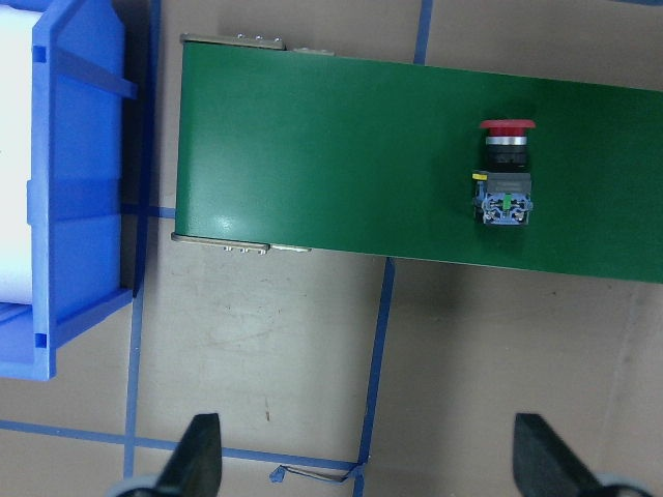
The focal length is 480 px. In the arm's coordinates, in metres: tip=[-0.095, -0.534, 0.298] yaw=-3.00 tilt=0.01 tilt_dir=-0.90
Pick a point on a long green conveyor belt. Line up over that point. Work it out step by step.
Long green conveyor belt: pixel (309, 150)
Spot straight below the gripper: (351, 276)
Gap right in the picture ~ -0.032 m
Gap up in the picture ~ 0.114 m
Picture right, in the arm's axes = (cos(yaw), sin(yaw)) = (cos(-3.00), sin(-3.00)) = (-0.990, -0.141)
Picture up, in the arm's axes = (-sin(yaw), cos(yaw)) = (0.141, -0.990)
Move = gap right * picture right + gap up * picture up = -0.032 * (-0.990, -0.141) + 0.114 * (0.141, -0.990) = (0.048, -0.108) m
Goal = tip + move = (-0.095, -0.534) + (0.048, -0.108) = (-0.047, -0.642) m
Length of the move = sqrt(0.048**2 + (-0.108)**2) = 0.118 m
Lined up to begin with (within 0.02 m)? 0.118 >= 0.02, so no
